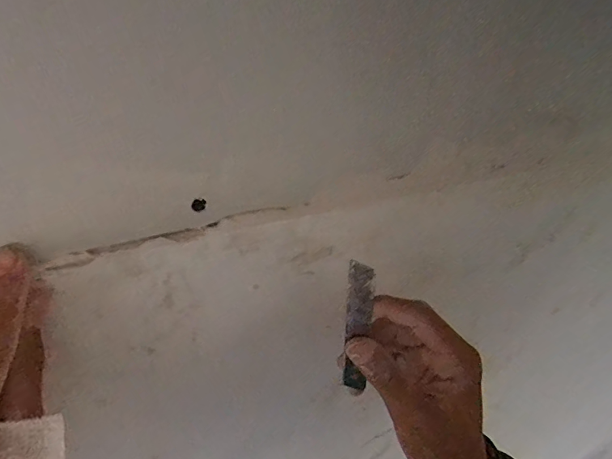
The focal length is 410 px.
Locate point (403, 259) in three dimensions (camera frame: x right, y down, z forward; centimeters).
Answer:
(13.1, 4.1, 54.9)

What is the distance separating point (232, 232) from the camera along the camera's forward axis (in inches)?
8.81

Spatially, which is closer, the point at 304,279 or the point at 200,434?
the point at 304,279

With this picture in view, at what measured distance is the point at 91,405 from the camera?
246mm

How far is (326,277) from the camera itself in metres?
0.281

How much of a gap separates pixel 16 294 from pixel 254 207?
0.372 feet

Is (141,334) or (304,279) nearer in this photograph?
(141,334)

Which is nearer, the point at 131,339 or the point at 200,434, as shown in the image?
the point at 131,339

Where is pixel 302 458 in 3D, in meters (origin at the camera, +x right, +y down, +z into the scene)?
(-0.004, 0.247, 0.441)

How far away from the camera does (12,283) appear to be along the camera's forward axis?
16.5 cm

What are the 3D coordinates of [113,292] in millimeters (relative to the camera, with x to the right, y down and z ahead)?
(-99, 32, 209)

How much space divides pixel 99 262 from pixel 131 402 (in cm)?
11.8

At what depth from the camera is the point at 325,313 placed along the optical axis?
307mm

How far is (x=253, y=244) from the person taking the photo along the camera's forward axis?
0.234m

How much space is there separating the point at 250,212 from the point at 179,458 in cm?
23.0

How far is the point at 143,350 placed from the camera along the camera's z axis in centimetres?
24.4

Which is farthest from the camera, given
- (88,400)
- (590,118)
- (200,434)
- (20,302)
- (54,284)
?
(200,434)

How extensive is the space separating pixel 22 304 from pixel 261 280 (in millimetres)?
125

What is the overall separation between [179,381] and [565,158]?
12.26 inches

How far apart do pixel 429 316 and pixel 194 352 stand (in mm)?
155

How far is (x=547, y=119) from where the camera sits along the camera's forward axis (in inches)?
9.61

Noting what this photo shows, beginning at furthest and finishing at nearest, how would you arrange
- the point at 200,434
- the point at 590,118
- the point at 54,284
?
1. the point at 200,434
2. the point at 590,118
3. the point at 54,284

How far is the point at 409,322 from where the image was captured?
0.262m
